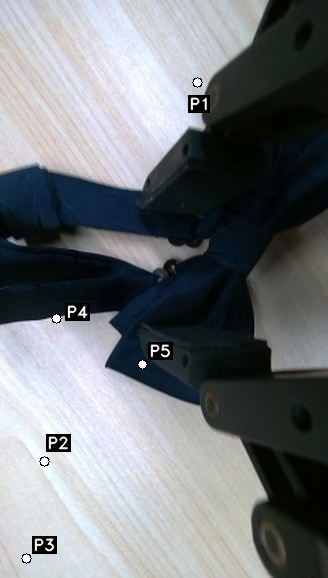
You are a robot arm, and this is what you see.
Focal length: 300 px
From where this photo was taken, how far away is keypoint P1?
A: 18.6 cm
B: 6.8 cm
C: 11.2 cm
C
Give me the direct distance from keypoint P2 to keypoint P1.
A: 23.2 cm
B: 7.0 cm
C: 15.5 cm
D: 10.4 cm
C
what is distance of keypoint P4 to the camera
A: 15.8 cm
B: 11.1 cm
B
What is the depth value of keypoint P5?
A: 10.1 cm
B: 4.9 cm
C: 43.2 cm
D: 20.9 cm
A
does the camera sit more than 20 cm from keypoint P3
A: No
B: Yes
A
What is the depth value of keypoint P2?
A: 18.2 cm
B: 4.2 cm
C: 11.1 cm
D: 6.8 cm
C
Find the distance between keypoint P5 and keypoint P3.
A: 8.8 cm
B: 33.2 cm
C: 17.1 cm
A
